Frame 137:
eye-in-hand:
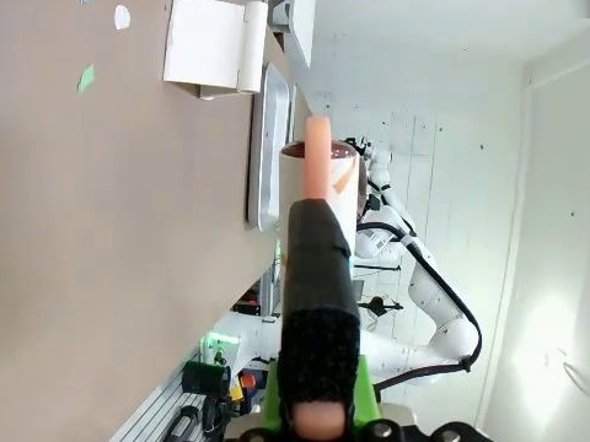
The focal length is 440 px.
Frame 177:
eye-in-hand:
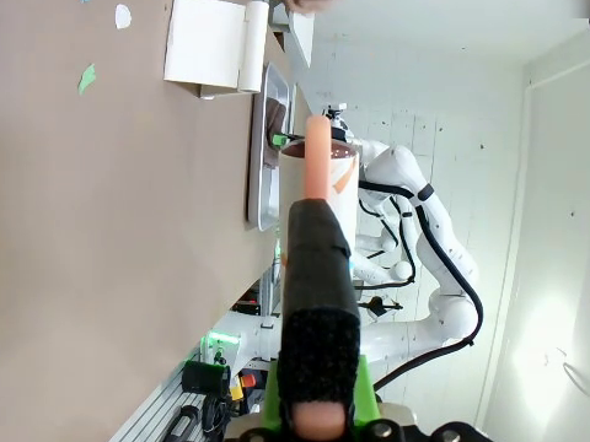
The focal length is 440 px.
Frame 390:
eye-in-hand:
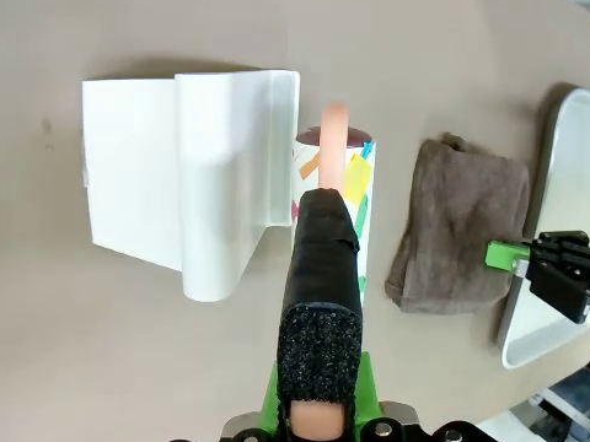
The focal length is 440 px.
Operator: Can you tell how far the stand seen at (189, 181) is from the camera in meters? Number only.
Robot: 0.19
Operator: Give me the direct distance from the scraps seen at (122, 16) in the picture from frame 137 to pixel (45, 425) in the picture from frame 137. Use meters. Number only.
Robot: 0.34
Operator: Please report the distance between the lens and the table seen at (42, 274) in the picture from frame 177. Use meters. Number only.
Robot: 0.28
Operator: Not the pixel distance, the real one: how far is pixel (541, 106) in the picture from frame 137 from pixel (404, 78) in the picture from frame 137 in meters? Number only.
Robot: 1.23
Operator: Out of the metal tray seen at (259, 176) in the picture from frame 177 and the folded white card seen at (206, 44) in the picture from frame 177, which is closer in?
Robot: folded white card
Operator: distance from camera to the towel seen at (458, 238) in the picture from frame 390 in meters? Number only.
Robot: 0.37
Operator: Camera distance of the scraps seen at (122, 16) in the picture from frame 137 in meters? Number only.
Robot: 0.34
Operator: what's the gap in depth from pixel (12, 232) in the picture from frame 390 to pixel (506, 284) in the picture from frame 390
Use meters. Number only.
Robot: 0.16
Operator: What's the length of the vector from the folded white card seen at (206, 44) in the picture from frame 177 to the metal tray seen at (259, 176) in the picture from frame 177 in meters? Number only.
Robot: 0.45
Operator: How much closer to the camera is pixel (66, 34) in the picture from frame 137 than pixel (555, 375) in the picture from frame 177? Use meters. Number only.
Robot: 2.35
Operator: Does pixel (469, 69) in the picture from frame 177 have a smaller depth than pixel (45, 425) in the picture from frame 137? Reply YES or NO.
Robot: NO
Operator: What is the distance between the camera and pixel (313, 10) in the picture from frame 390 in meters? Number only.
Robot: 0.28
